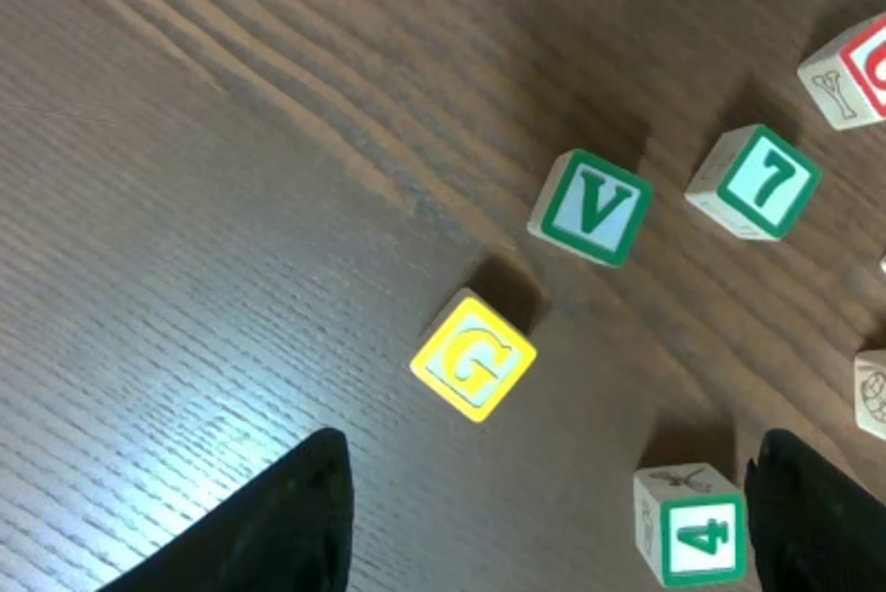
- will need to grip the yellow cube at (x=475, y=360), how wide is it
Answer in m. Just the number.
= 0.031
- If I drew a straight line from the yellow cube at (x=475, y=360) to the green-edged cube at (x=754, y=182), how long would it be in m? Just the number.
= 0.110
- Estimate how far from the lens the green-edged cube at (x=754, y=182) is. Answer in m. Just the number.
= 0.244
